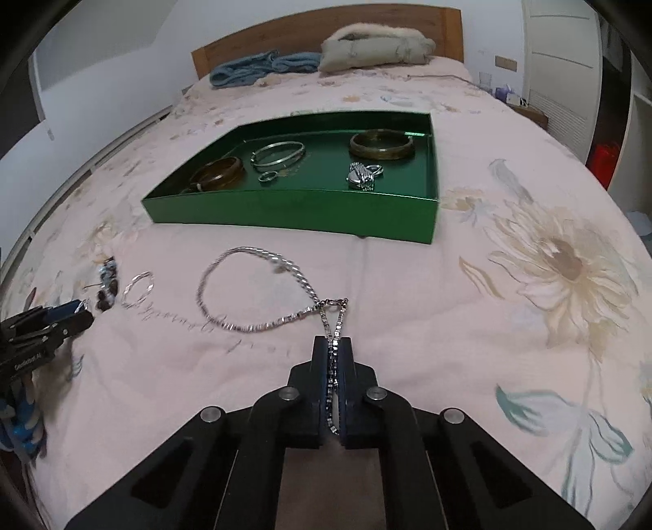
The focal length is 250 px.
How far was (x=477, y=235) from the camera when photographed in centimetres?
14.8

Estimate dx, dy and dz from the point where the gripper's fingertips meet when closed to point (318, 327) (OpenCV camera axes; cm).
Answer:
(-0.8, -1.1, 0.0)

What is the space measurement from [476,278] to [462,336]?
3.9 centimetres

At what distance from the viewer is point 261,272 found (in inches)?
6.28

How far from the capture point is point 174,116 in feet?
3.475

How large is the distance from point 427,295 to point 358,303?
3.8cm

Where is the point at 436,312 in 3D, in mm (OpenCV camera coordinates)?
(54, 18, 121)

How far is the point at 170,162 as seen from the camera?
15.33 inches

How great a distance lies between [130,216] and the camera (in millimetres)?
264

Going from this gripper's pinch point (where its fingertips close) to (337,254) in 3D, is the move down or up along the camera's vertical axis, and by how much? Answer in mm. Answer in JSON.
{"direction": "up", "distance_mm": 52}

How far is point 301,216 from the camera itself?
17.2 cm

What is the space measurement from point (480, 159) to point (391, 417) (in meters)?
0.266

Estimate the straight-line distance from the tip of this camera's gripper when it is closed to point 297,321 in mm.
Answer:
23

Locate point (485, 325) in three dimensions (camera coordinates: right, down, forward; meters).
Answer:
(0.079, 0.024, 0.110)

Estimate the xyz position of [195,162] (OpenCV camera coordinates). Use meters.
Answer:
(-0.187, -0.159, 0.284)

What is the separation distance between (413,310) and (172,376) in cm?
14.3

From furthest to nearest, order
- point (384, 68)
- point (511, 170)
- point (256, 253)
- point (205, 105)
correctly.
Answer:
point (205, 105)
point (384, 68)
point (511, 170)
point (256, 253)

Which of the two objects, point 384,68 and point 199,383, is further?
point 384,68

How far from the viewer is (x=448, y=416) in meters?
0.067

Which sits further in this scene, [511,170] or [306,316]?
[511,170]

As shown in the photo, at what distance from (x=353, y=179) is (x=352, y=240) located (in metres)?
0.071

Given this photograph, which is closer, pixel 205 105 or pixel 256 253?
pixel 256 253

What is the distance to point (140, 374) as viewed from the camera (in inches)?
4.76

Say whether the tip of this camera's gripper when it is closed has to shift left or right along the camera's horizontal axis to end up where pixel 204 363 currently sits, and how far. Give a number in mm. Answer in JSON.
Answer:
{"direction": "left", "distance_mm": 72}

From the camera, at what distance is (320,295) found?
141 mm

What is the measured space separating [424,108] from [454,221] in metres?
0.381

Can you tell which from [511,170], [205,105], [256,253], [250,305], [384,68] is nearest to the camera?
[250,305]
